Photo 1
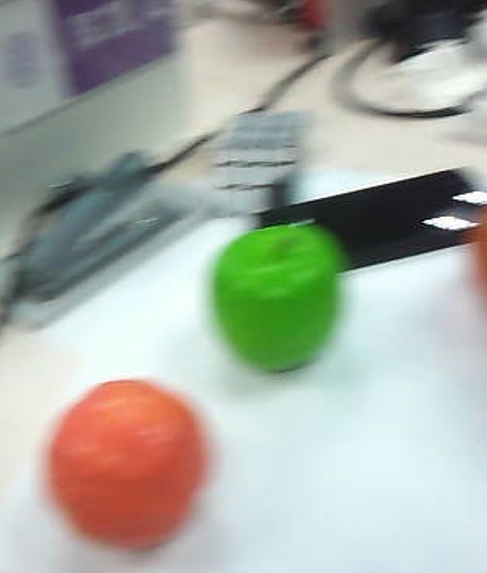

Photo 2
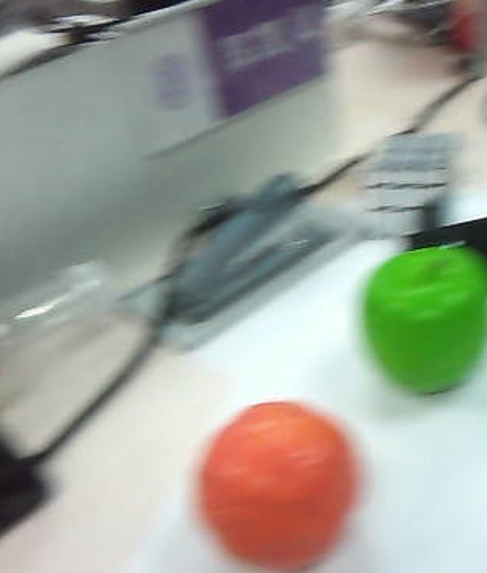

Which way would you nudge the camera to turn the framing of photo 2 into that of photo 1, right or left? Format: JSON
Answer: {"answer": "right"}
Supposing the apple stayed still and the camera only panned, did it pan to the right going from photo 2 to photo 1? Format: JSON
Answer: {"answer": "yes"}
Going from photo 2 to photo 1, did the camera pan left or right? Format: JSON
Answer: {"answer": "right"}
